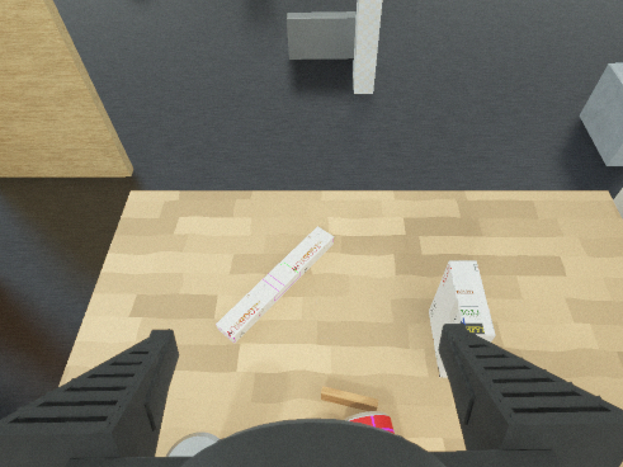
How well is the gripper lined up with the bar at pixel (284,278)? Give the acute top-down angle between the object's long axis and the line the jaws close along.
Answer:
49 deg.
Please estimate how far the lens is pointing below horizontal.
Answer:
53 deg.
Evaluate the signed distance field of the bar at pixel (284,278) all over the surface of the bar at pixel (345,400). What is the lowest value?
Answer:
11.8 cm.
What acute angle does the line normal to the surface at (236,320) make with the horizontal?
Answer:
90 deg.
